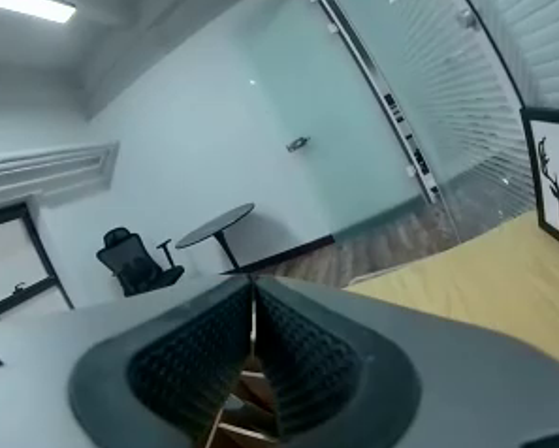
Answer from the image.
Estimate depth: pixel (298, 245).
Depth: 291.0 centimetres.
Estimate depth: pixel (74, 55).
Depth: 269.9 centimetres.
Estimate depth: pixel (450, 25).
Depth: 41.8 centimetres.
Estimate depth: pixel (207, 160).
Depth: 283.3 centimetres.
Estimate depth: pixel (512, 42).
Depth: 31.0 centimetres.
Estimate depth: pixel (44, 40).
Depth: 213.5 centimetres.
